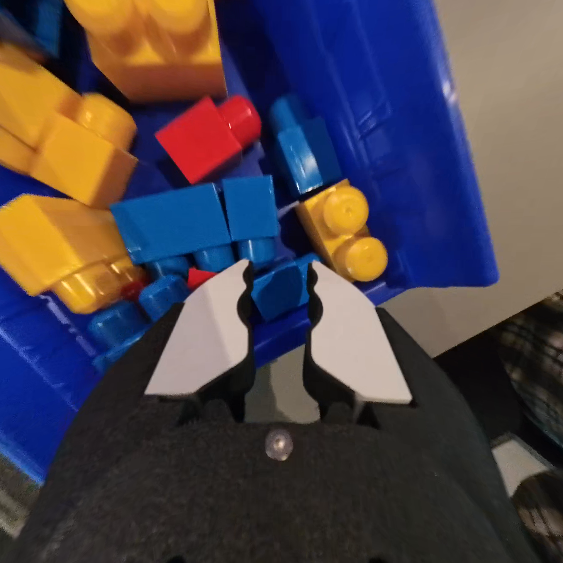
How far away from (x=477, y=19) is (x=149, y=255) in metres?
0.285

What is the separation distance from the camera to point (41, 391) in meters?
0.110

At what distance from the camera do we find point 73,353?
5.11 inches

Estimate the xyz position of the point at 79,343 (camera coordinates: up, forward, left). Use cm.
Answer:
(-3.5, 13.5, 11.5)

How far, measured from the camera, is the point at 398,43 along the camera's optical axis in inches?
3.48

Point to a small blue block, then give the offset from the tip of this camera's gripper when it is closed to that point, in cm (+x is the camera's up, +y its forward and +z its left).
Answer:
(275, 292), offset (-1.7, 1.9, 0.3)

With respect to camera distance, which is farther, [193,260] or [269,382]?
[269,382]

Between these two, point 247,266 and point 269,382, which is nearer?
point 247,266

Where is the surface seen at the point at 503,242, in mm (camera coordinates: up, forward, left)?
(35, 216, -203)

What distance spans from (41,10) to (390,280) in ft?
0.762

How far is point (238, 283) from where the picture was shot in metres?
0.105

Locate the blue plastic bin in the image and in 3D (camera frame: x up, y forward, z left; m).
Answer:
(381,122), at (0.076, 0.112, -0.047)

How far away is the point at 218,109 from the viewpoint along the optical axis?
134mm

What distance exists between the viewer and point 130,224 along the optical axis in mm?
140

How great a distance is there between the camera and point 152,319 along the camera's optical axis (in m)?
0.143

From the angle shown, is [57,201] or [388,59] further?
[57,201]

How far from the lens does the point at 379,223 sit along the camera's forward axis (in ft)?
0.492

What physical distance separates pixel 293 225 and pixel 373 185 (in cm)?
6.6

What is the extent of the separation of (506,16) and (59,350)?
36.7 cm
